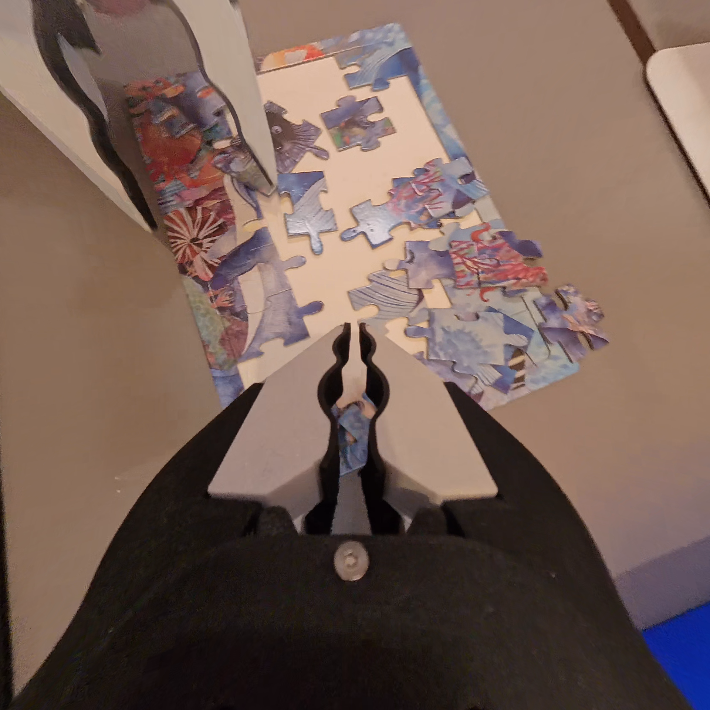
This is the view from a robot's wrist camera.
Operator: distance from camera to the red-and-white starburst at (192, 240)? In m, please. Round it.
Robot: 0.20
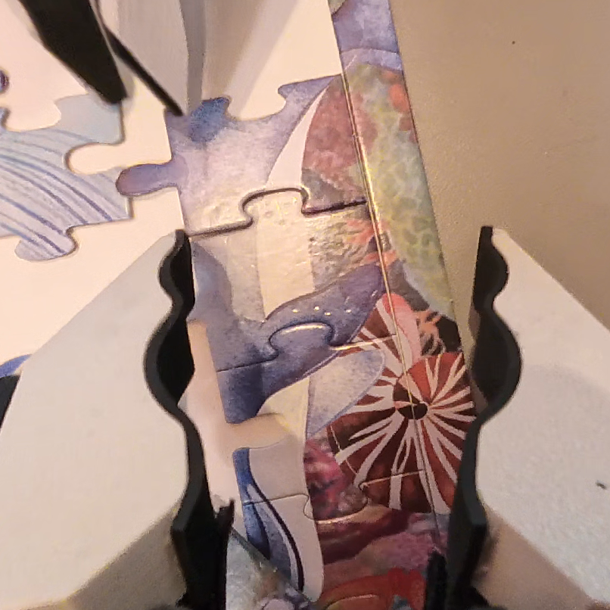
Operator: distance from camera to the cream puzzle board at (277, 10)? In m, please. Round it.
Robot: 0.16
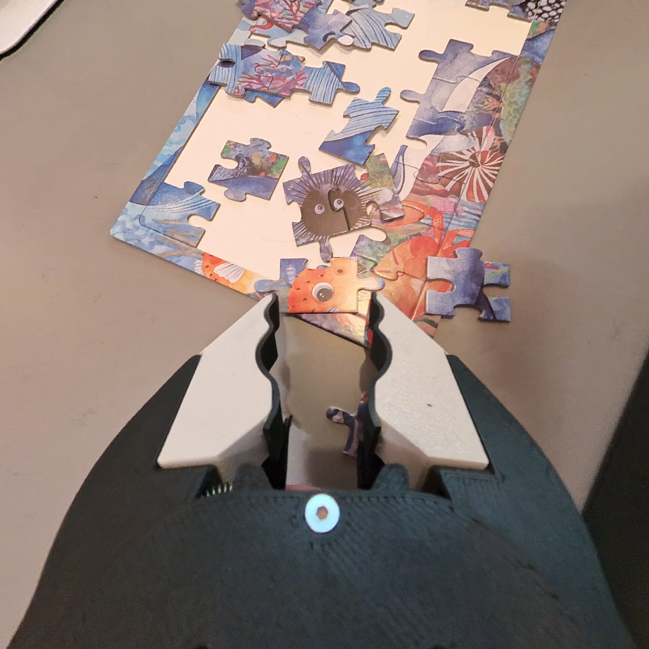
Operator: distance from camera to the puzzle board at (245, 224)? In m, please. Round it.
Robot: 0.18
